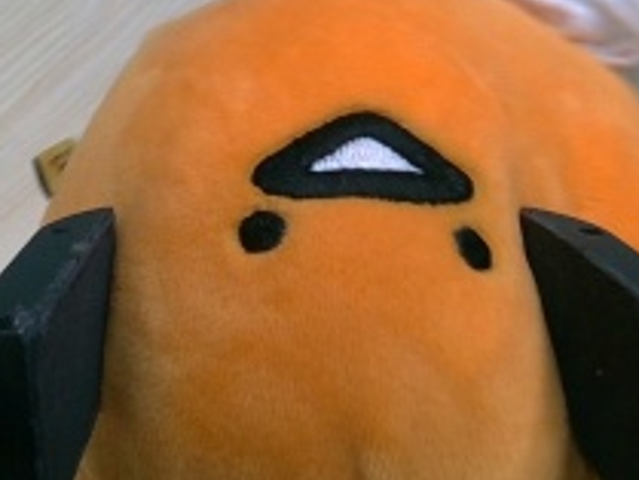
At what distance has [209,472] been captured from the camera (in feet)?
0.26

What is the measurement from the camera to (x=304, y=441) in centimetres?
7.6

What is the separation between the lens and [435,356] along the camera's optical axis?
0.08 m

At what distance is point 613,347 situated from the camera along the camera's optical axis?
0.08 m

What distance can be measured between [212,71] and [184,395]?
44 mm

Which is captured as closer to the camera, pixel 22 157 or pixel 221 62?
pixel 221 62

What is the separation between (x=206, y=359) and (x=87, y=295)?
0.02m

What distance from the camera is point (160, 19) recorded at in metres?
0.27

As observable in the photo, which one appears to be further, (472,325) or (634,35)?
(634,35)

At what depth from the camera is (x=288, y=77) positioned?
0.297ft

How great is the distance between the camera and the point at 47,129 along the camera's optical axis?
0.22 m

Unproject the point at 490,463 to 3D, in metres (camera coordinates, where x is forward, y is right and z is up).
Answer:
(0.078, 0.019, -0.025)

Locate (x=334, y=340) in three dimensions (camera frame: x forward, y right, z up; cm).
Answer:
(7.8, 0.2, -1.2)

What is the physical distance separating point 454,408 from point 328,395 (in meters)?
0.01

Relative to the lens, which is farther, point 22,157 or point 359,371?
point 22,157

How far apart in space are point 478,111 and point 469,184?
0.01 m

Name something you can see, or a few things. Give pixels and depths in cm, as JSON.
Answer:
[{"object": "plush", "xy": [359, 350], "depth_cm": 7.8}]

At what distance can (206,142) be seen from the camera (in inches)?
3.41
